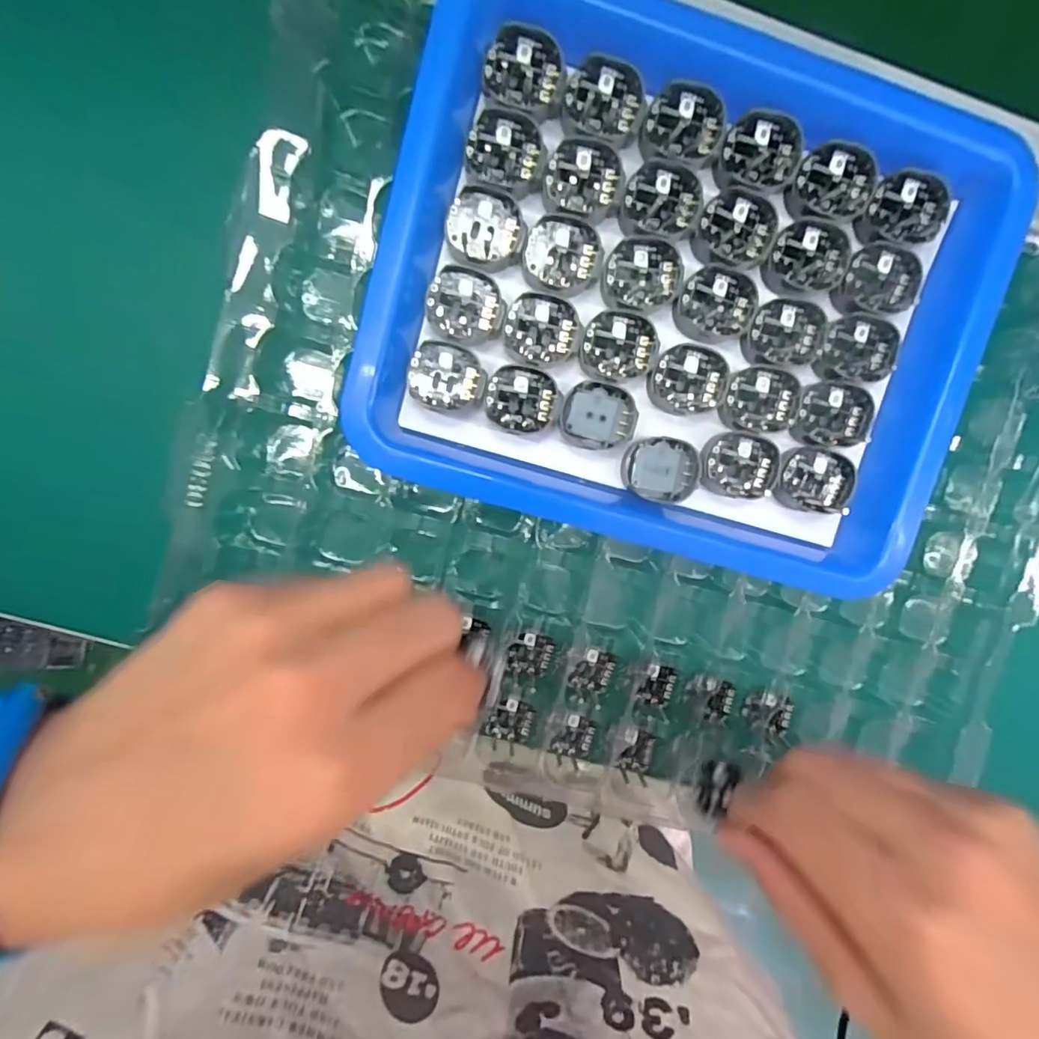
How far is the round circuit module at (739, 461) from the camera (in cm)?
20.9
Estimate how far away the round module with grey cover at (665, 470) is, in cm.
21.3
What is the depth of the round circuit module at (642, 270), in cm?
19.7
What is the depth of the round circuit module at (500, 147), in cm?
18.9
